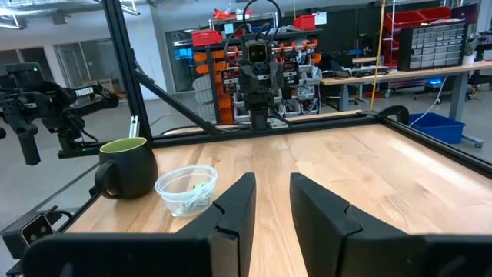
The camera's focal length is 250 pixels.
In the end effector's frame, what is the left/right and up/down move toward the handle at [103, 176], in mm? Left 254 mm and down 149 mm.
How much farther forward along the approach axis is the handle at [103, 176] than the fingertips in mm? Roughly 271 mm.
